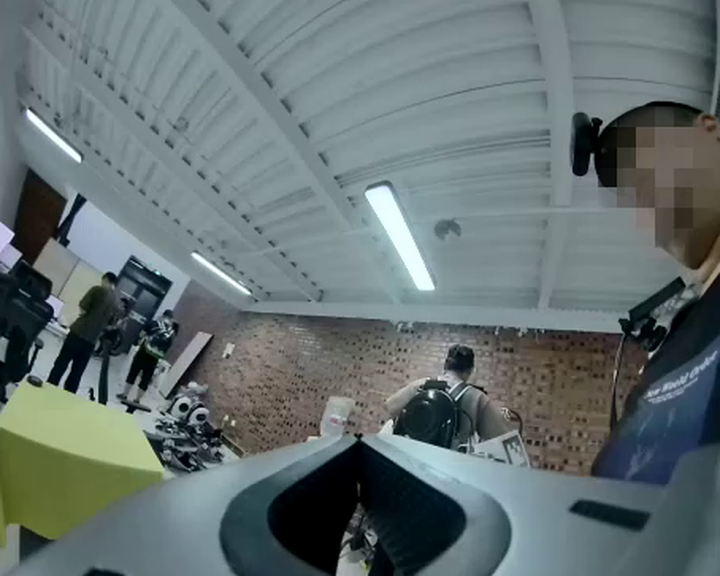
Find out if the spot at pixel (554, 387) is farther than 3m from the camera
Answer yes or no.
No.

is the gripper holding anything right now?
No, I can't see anything held in the gripper.

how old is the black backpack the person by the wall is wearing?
I can't tell the backpack's age from a photo.

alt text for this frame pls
Tilted wide-angle view of a workshop with a white ribbed ceiling, a brick wall and several people standing around.

